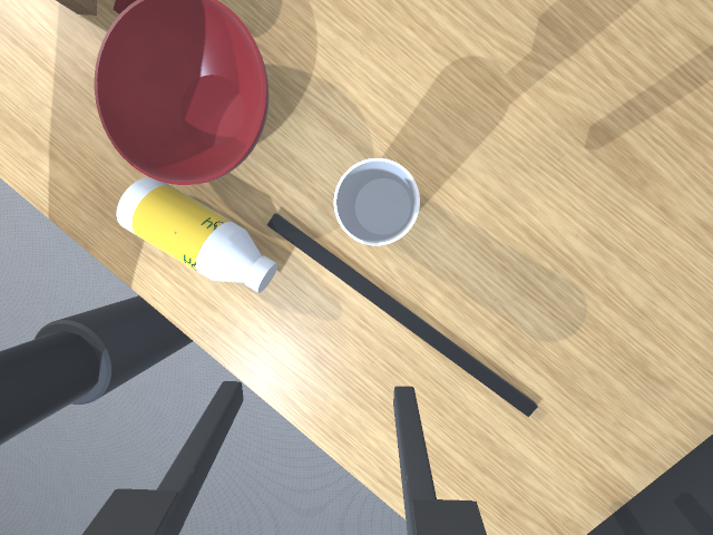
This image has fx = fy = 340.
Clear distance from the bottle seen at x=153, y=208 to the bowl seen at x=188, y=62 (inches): 0.4 inches
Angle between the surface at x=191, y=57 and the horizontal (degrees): 40 deg
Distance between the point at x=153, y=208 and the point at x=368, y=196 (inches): 6.9 inches
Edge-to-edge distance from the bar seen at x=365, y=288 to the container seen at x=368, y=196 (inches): 1.4 inches
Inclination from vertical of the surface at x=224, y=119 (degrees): 90 deg
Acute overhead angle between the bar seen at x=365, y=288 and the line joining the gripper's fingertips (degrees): 35 deg
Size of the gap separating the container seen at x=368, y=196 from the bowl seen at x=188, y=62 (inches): 3.1 inches
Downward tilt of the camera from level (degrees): 79 deg
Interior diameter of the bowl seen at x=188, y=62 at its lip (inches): 5.3 inches
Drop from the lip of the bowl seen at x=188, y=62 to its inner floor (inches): 1.9 inches
